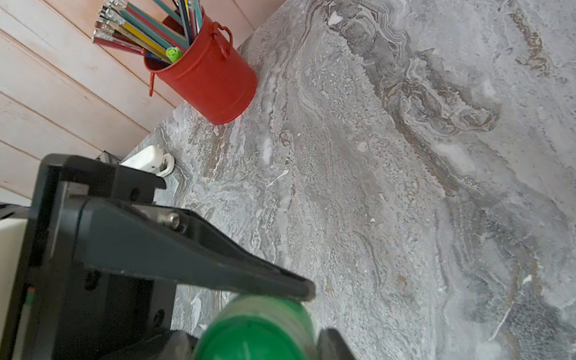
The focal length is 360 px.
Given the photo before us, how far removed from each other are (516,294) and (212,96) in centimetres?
34.5

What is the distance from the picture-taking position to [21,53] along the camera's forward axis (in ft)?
1.495

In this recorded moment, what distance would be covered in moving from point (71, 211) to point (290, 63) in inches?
14.93

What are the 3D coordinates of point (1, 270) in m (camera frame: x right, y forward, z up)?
(-0.097, 0.115, -0.028)

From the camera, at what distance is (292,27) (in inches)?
18.91

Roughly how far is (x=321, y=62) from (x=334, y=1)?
0.093 m

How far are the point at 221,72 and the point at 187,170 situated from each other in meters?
0.138

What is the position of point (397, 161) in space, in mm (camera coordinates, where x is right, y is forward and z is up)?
(99, 337, 17)

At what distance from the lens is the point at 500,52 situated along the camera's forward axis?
0.326 m

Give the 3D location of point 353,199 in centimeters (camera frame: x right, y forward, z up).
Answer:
(6.0, 34.5, -1.6)

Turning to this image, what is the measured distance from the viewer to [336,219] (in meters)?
0.346

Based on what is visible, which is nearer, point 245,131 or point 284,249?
point 284,249

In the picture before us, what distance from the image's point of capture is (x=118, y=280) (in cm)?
13.5

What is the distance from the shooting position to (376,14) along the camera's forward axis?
1.362 ft

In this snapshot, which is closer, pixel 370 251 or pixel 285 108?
pixel 370 251

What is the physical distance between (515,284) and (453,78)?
0.173m

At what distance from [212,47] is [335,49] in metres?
0.147

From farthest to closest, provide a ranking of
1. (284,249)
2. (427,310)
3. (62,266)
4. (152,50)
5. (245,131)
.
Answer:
(245,131) → (152,50) → (284,249) → (427,310) → (62,266)

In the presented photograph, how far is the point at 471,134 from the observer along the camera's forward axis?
0.314m

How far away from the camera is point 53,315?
115mm

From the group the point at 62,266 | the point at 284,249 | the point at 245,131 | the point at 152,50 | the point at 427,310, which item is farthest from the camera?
the point at 245,131

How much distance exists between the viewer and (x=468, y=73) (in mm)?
335
